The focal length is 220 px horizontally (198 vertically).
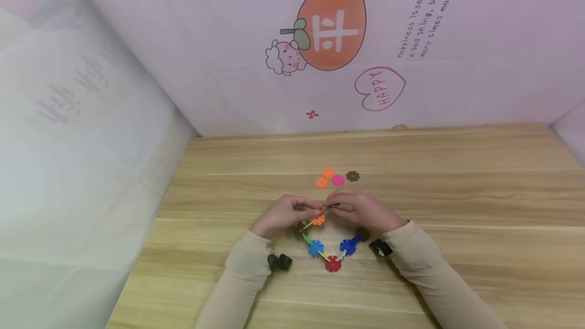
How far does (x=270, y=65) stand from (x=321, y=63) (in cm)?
10.9

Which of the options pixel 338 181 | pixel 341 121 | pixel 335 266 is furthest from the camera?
pixel 341 121

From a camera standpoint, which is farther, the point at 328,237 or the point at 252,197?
the point at 252,197

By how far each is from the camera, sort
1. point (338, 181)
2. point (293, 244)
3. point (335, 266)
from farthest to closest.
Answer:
point (338, 181), point (293, 244), point (335, 266)

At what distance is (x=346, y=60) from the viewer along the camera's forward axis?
0.444m

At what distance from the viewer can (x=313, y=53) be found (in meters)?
0.438

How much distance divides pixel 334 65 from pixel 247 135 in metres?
0.340

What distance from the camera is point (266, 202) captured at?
545mm

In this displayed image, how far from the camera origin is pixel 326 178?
21.96 inches

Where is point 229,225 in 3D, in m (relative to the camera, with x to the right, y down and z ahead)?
(-0.137, 0.164, 0.521)

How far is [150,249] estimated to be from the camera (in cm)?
50.6

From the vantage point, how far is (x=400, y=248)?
1.169 ft

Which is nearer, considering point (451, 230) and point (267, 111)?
point (451, 230)

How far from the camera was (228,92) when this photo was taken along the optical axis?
560mm

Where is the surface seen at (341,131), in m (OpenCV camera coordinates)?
(0.162, -0.106, 0.644)

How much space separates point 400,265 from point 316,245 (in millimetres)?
151

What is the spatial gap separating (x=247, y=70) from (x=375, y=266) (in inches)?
21.11

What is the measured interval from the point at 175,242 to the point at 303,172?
36.0 cm

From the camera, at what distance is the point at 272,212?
1.374 ft

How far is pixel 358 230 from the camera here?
459 mm

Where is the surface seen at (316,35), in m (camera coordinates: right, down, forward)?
(0.055, -0.267, 0.407)

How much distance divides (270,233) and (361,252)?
0.194 metres
